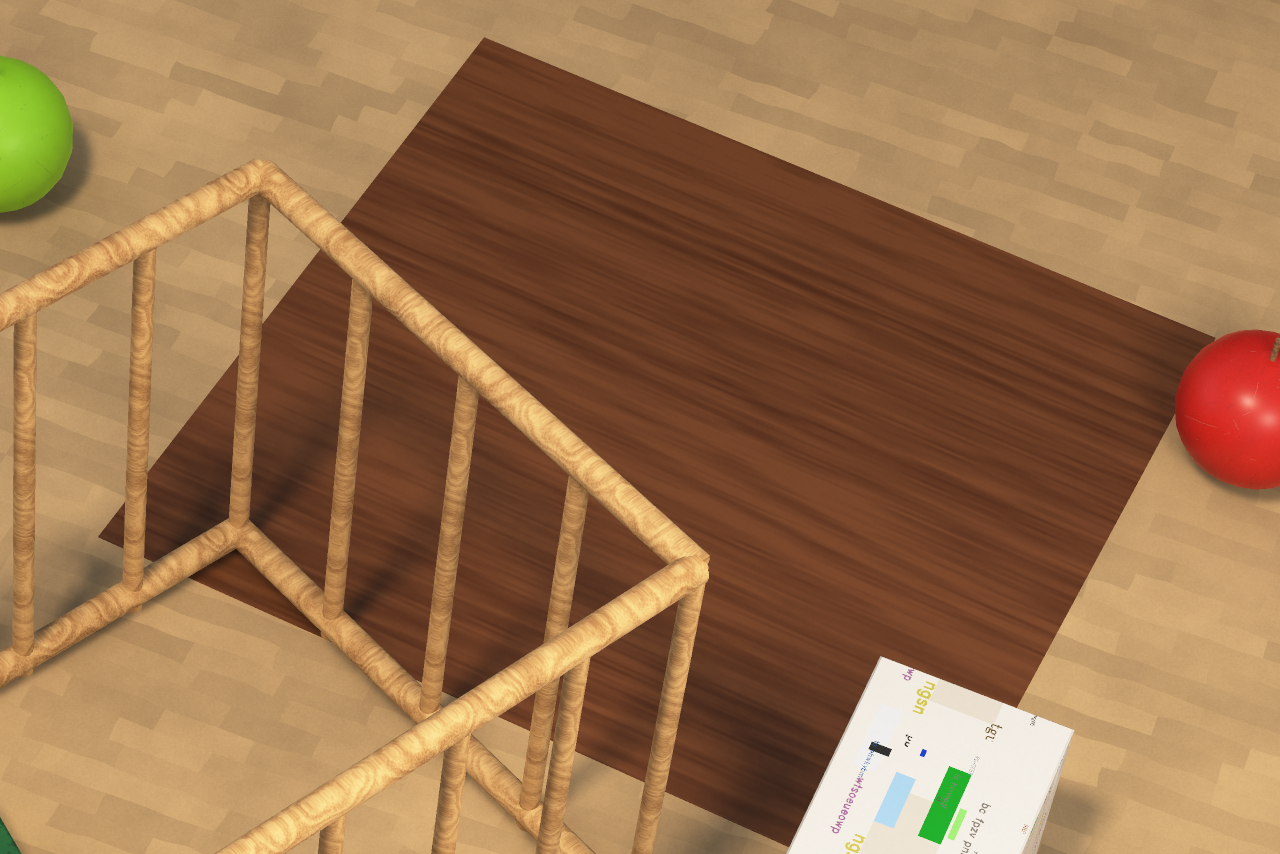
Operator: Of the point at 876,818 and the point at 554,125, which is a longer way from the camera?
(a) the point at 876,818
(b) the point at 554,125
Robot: (b) the point at 554,125
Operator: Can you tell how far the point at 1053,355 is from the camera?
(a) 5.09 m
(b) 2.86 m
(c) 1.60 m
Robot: (c) 1.60 m
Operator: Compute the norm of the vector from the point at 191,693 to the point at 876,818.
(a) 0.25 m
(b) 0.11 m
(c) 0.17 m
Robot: (a) 0.25 m
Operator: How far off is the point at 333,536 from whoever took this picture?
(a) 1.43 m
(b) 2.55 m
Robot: (a) 1.43 m
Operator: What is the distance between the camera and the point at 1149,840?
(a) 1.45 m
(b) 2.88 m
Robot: (a) 1.45 m
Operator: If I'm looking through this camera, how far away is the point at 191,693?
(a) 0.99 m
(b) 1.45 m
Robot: (b) 1.45 m
